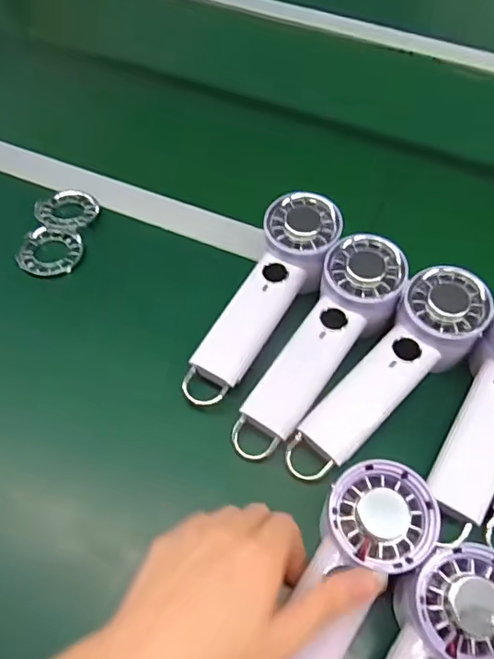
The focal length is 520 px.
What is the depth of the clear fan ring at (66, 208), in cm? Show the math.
Edges: (34, 205), (99, 215)
Physical size ≈ 6.2 cm
Size in pixels = √((99 - 34)² + (215 - 205)²) = 66 px
Distance = focal length · physical size / size in pixels = 520 · 6.2 / 66 = 48.8 cm
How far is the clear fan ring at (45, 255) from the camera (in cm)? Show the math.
Edges: (16, 253), (84, 253)
Physical size ≈ 6.1 cm
Size in pixels = 84 - 16 = 68 px
Distance = focal length · physical size / size in pixels = 520 · 6.1 / 68 = 46.6 cm
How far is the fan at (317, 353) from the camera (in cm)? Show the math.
Edges: (386, 239), (258, 462)
Physical size ≈ 19.5 cm
Size in pixels = √((386 - 258)² + (462 - 239)²) = 257 px
Distance = focal length · physical size / size in pixels = 520 · 19.5 / 257 = 39.5 cm
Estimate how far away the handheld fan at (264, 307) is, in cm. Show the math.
Edges: (319, 195), (211, 406)
Physical size ≈ 19.0 cm
Size in pixels = √((319 - 211)² + (406 - 195)²) = 237 px
Distance = focal length · physical size / size in pixels = 520 · 19.0 / 237 = 41.7 cm
